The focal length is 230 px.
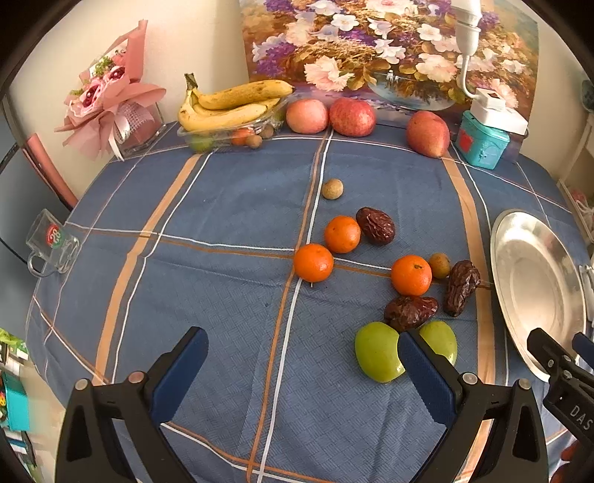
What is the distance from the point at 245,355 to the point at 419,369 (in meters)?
0.149

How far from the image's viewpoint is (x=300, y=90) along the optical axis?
1.112ft

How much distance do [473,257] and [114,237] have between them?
509 mm

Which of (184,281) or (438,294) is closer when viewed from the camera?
(438,294)

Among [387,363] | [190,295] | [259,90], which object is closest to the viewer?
[387,363]

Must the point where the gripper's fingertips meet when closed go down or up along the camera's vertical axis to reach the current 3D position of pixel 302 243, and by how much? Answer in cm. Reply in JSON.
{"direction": "up", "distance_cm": 5.3}

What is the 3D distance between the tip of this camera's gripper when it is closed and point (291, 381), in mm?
78

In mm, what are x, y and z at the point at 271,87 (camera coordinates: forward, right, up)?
(280, -45, 271)

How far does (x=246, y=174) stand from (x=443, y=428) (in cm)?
38.3

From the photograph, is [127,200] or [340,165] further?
[127,200]

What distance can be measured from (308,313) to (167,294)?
156 millimetres

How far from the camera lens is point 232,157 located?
13.08 inches

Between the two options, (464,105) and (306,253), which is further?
(464,105)

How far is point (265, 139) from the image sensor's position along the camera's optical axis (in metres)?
0.349

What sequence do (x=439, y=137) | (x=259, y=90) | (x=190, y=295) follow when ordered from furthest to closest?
(x=259, y=90) → (x=439, y=137) → (x=190, y=295)

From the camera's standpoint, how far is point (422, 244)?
0.225 m

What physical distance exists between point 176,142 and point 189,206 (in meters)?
0.256

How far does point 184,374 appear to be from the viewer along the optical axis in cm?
7.8

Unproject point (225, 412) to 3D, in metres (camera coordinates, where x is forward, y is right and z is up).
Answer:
(0.159, -0.065, -0.132)

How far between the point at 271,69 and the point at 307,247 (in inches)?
14.32

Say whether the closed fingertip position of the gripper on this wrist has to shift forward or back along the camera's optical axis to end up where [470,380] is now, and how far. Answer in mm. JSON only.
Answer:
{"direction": "back", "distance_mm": 71}

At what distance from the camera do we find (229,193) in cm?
28.8

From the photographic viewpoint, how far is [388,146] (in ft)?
1.029

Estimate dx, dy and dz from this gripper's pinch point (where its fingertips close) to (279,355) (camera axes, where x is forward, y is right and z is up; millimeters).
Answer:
(54, -18, -46)

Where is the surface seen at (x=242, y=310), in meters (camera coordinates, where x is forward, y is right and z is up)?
(0.207, -0.054, -0.046)

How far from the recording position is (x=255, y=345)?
19.0cm

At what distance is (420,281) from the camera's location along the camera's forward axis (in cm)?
17.9
